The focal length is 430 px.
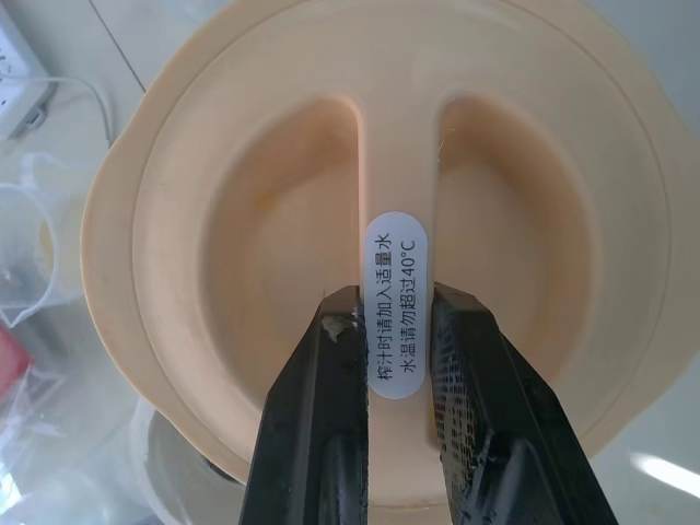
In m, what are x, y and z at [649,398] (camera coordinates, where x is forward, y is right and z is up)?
(0.101, 0.072, -0.032)

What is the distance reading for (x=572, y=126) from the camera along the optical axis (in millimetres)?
97

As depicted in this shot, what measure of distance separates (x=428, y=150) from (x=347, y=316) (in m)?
0.039

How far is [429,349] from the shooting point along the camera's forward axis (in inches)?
3.64

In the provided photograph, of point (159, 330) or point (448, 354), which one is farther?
point (159, 330)

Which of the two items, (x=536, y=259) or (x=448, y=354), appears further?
(x=536, y=259)

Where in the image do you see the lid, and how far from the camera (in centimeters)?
(261, 242), 11.5 centimeters

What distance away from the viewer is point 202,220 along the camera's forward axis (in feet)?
0.331

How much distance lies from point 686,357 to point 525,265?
0.137 feet

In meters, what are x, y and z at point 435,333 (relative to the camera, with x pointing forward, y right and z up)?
(0.088, 0.018, -0.014)

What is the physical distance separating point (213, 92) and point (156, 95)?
0.015 m

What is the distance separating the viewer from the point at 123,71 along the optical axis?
37.6 centimetres

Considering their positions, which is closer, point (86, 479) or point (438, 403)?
point (438, 403)

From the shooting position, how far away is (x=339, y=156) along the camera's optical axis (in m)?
0.109

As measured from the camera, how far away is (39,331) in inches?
16.09

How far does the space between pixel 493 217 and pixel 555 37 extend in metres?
0.043

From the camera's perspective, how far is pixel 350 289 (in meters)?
0.092

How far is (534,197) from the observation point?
0.351 ft
